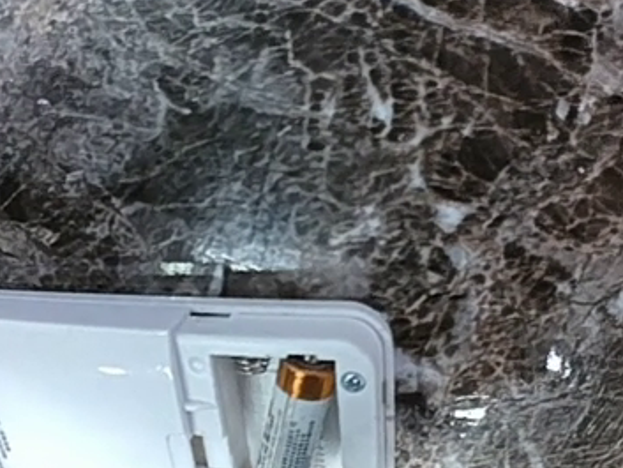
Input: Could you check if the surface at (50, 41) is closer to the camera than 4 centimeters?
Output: no
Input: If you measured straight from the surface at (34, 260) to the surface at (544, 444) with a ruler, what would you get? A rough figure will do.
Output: 11 centimeters
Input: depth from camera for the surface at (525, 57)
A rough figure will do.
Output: 9 centimeters
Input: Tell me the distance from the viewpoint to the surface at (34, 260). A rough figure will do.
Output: 12 centimeters
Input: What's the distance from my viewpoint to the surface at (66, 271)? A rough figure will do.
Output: 12 centimeters
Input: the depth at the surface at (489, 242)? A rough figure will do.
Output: 10 centimeters
